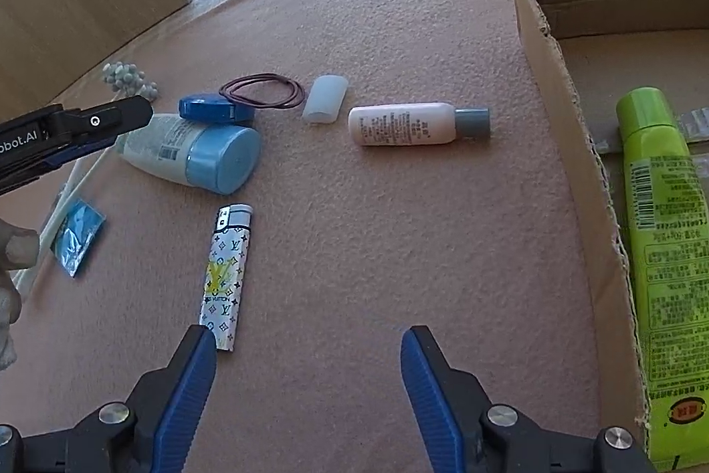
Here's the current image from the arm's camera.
**Question:** For a person standing where the camera is and facing the same way, which hand, left or right, is nearer to the light-blue cap at <224, 154>?
(1) right
(2) left
**Answer:** 2

**Question:** If this image were projected onto a see-through screen, is the light-blue cap at <224, 154> on the right or left for viewers behind the screen?
(1) left
(2) right
**Answer:** 2

